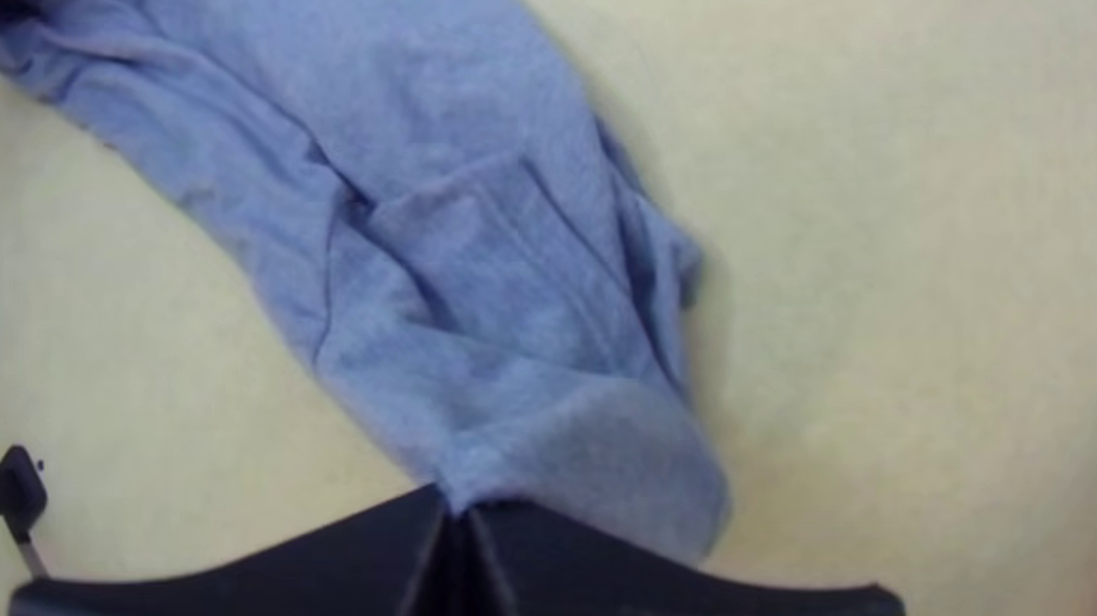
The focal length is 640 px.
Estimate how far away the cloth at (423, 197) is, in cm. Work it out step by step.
True size ~ 16.6 cm
Opposite edges: (285, 338), (561, 58)
Size in the image = sqrt((561 - 285)**2 + (338 - 58)**2) = 393 px
Distance from the camera = focal length * true size / size in the image = 640 * 16.6 / 393 = 27.0 cm
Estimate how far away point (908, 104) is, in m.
0.222
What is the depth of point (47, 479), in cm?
31.9
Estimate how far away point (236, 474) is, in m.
0.284
